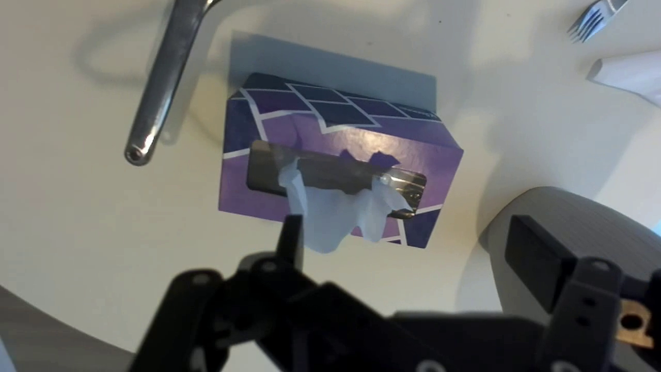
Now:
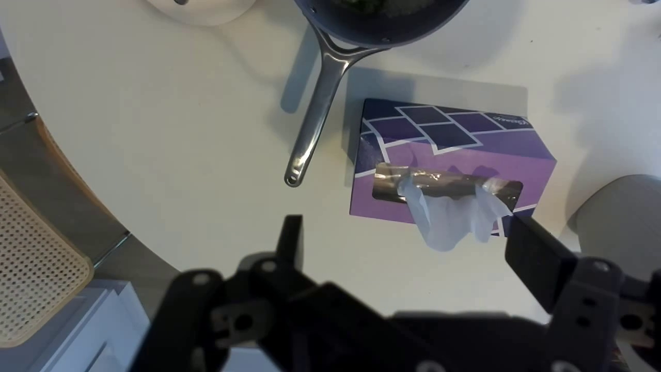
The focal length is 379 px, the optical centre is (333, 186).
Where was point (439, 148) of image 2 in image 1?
[328, 124]
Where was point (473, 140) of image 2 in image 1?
[370, 121]
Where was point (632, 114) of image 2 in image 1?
[543, 116]
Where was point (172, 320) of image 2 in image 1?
on the gripper
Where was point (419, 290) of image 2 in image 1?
hidden
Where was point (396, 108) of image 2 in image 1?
[286, 84]
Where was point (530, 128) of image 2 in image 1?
[438, 120]
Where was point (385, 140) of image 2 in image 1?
[261, 110]
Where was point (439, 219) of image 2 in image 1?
[323, 213]
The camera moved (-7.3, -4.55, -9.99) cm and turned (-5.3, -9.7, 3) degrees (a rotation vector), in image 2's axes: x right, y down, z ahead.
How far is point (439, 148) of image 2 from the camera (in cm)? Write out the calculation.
Match in image 1: (328, 124)
Lens distortion: small
With the camera's turn undone = (328, 124) rotated by (5.3, 9.7, -3) degrees = (389, 85)
Disparity in y = 85 - 148 = -63 px
Pixels from centre = 85 - 186 = -101 px
Depth = (focal length * move down - pixels from centre * move ahead) / disparity = (379 * (-4.55) - (-101) * (-9.99)) / (-63) = (-1724.45 - 1008.99) / (-63) = -2733.44 / (-63) = 43.4 cm
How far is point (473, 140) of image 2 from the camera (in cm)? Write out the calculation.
Match in image 1: (370, 121)
Lens distortion: small
With the camera's turn undone = (370, 121) rotated by (5.3, 9.7, -3) degrees = (433, 78)
Disparity in y = 78 - 140 = -62 px
Pixels from centre = 78 - 186 = -108 px
Depth = (focal length * move down - pixels from centre * move ahead) / disparity = (379 * (-4.55) - (-108) * (-9.99)) / (-62) = (-1724.45 - 1078.92) / (-62) = -2803.37 / (-62) = 45.2 cm
